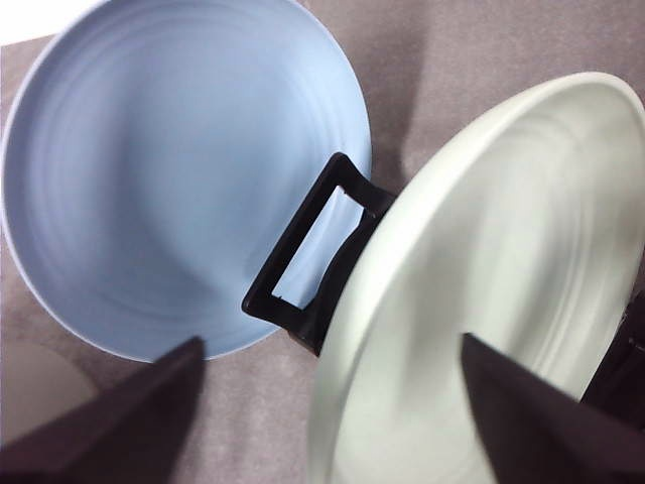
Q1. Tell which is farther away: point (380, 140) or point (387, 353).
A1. Point (380, 140) lies farther out.

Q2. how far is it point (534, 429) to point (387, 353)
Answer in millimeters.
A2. I'd say 58 millimeters.

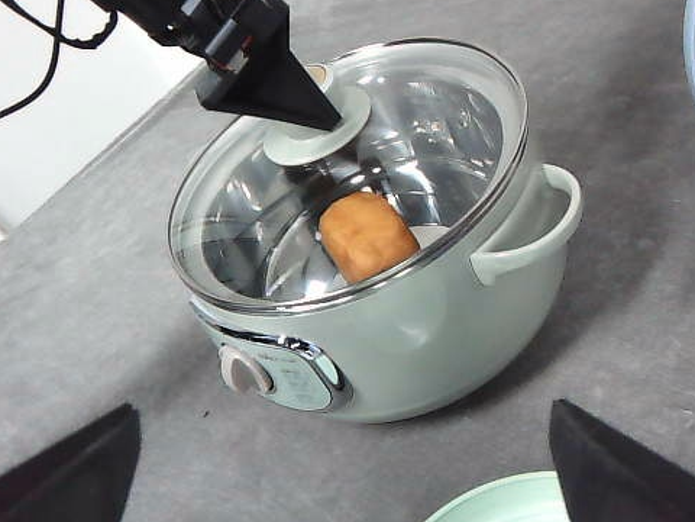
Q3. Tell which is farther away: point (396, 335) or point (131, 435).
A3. Point (396, 335) lies farther out.

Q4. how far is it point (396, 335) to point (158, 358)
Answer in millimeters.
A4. I'd say 288 millimeters.

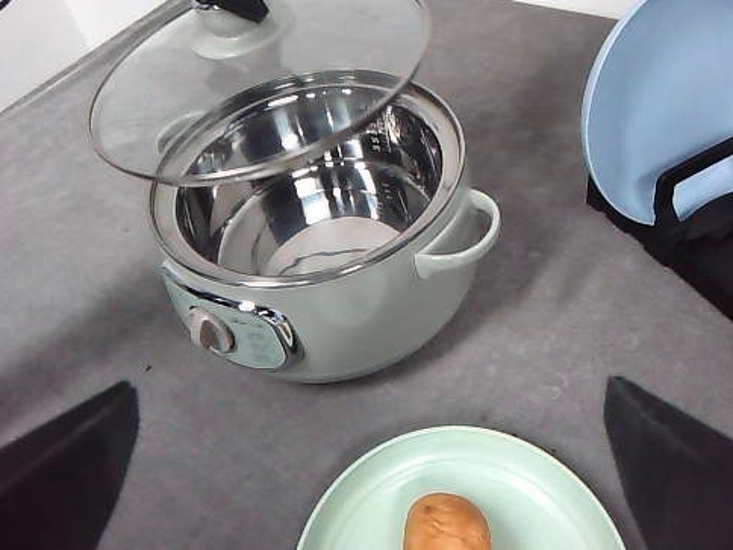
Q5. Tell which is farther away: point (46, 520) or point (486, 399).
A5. Point (486, 399) lies farther out.

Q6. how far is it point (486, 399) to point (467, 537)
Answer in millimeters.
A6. I'd say 128 millimeters.

